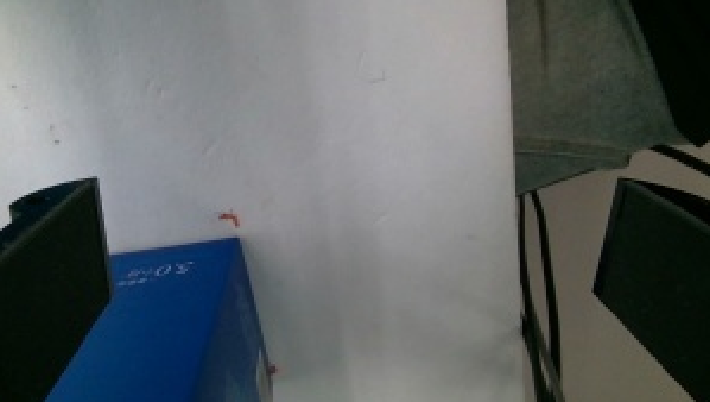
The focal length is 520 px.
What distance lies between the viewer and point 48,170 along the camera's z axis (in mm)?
245

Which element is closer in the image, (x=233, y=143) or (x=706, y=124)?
(x=233, y=143)

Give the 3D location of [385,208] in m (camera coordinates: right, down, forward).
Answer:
(0.015, 0.004, 0.268)

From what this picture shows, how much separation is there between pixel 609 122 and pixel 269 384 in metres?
0.282

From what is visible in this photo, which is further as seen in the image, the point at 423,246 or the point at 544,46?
the point at 544,46

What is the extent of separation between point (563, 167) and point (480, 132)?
16.6 centimetres

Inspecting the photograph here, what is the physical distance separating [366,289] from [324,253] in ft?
0.104

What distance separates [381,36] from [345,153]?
0.058 m

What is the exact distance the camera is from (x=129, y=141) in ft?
0.798

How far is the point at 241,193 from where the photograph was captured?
25.8 centimetres

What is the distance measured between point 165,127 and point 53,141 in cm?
5.6

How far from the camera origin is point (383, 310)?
28.9 centimetres

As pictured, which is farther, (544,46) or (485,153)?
(544,46)

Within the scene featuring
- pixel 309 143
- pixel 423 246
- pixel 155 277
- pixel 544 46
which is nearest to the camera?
pixel 155 277

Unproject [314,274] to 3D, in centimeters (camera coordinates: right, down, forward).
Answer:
(-2.2, 3.9, 27.7)

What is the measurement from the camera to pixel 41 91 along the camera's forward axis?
0.231 metres

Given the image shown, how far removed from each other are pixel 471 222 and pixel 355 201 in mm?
62

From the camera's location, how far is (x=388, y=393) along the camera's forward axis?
31.0cm

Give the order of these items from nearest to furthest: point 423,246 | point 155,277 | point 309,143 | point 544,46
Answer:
point 155,277 < point 309,143 < point 423,246 < point 544,46

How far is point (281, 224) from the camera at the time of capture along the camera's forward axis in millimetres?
266

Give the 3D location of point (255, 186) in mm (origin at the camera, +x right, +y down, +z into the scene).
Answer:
(-51, -7, 257)

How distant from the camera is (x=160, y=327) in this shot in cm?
19.5

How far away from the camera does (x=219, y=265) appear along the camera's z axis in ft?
0.778
